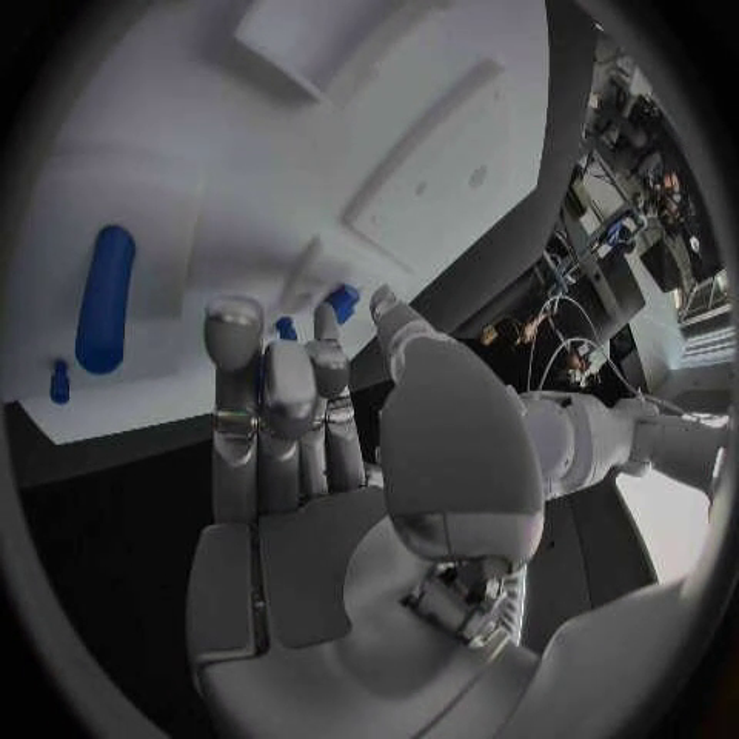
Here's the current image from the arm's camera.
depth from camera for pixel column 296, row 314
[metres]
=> Approx. 0.154 m.
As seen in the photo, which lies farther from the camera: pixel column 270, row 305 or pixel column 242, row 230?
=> Pixel column 270, row 305.
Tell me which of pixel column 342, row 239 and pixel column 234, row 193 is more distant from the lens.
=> Pixel column 342, row 239.
